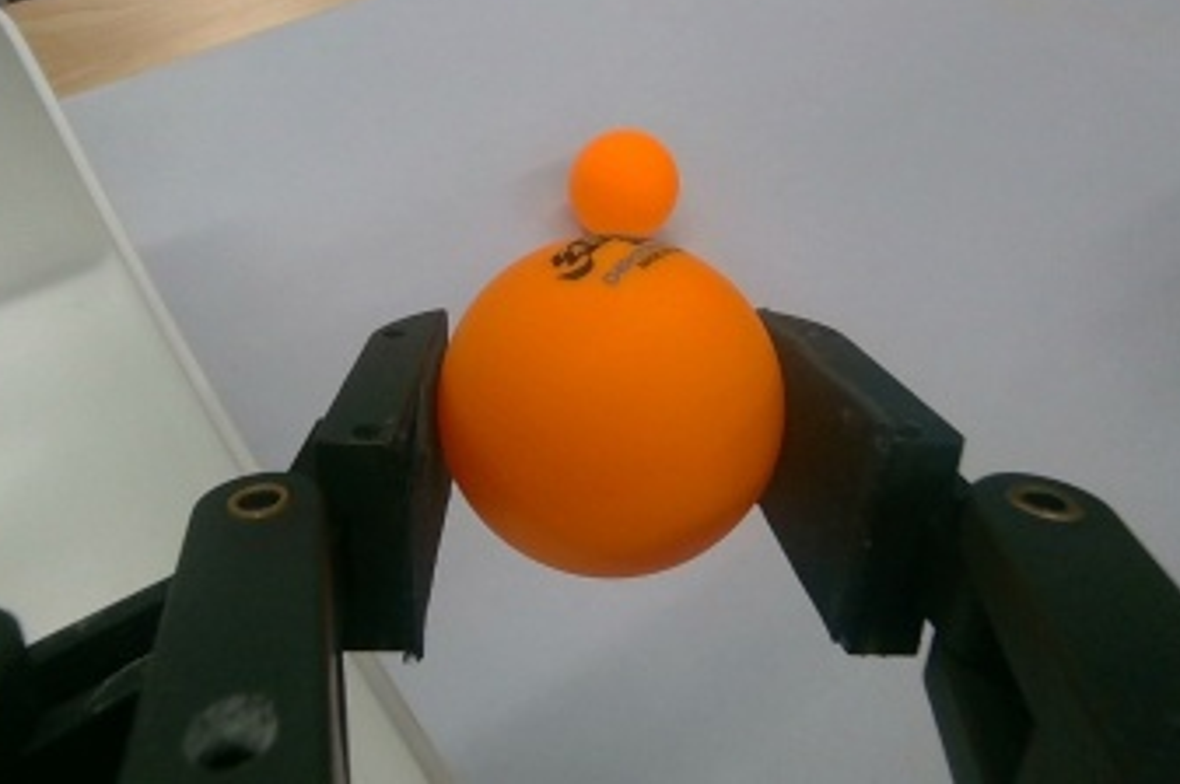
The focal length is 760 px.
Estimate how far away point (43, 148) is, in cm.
23.0
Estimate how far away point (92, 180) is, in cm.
16.6
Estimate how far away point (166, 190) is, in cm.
29.1
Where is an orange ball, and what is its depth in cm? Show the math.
Position in the image: (621, 180)
Edges: (572, 183), (677, 183)
Span in pixels = 677 - 572 = 105 px
Physical span ≈ 3.7 cm
Depth = focal length × physical span / span in pixels = 760 × 3.7 / 105 = 26.8 cm
